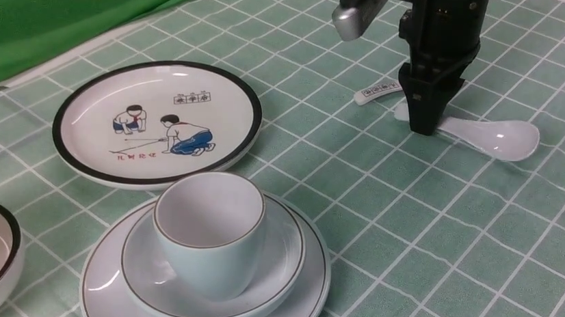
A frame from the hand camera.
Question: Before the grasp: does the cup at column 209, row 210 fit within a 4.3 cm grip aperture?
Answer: No.

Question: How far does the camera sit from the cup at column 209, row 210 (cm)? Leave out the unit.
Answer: 43.0

